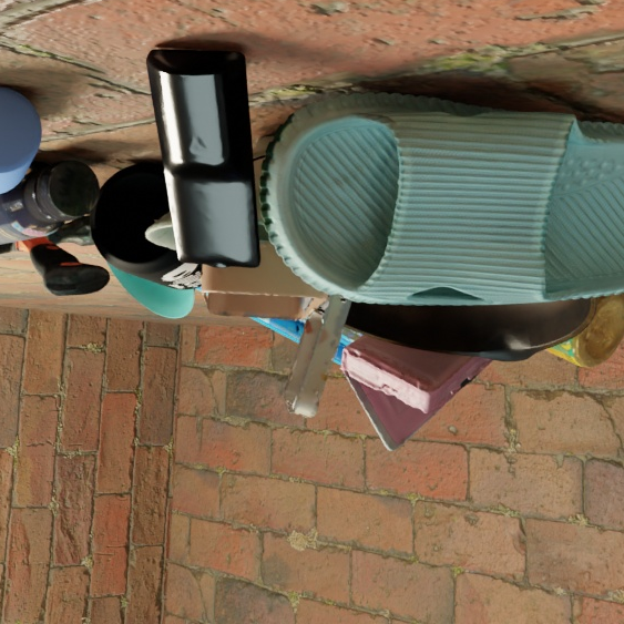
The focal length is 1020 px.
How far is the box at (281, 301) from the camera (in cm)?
66.6
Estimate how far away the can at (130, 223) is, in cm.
77.5
